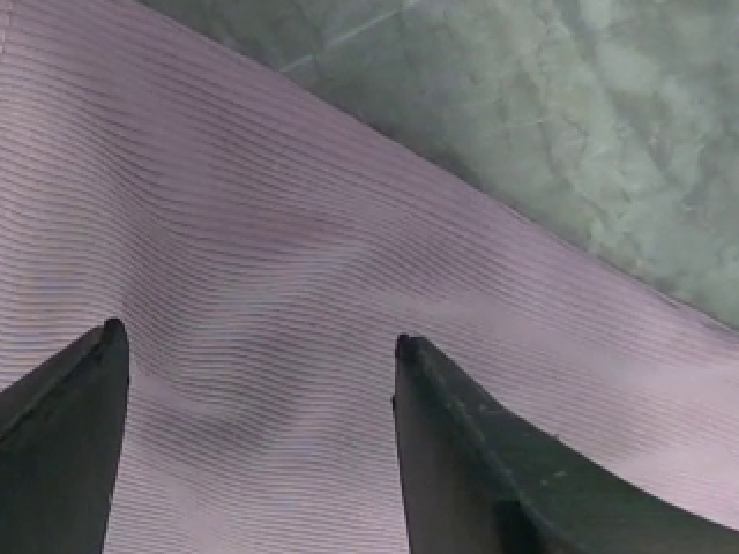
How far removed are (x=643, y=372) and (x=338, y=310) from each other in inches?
2.66

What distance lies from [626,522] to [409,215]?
0.089 metres

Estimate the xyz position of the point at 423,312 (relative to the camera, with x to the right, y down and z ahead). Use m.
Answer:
(0.010, 0.007, 0.173)

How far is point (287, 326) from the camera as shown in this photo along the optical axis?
0.553 feet

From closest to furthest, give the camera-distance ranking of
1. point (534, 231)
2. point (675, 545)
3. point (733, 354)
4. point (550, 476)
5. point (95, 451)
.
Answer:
point (675, 545) → point (550, 476) → point (95, 451) → point (534, 231) → point (733, 354)

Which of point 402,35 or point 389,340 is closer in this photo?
point 402,35

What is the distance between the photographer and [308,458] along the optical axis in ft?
0.618

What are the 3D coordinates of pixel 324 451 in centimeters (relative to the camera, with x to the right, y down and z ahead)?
(-1.0, 3.6, 18.8)

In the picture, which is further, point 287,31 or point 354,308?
point 354,308

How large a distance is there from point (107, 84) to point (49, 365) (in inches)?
1.71

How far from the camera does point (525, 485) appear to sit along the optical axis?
0.087 m

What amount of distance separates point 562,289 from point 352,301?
40 mm

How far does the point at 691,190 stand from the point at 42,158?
0.114 m

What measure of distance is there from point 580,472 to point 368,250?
0.253 ft

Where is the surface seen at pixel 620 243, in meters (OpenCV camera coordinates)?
(0.046, -0.006, 0.172)

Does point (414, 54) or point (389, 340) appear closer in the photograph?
point (414, 54)

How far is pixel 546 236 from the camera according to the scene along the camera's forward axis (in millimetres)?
168

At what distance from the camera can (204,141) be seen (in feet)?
0.469

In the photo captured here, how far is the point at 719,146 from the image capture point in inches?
6.46

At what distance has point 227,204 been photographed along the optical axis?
0.494ft

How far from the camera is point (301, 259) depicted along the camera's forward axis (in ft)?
0.527

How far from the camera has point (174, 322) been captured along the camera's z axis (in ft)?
0.535

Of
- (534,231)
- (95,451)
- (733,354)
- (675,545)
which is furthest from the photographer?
(733,354)
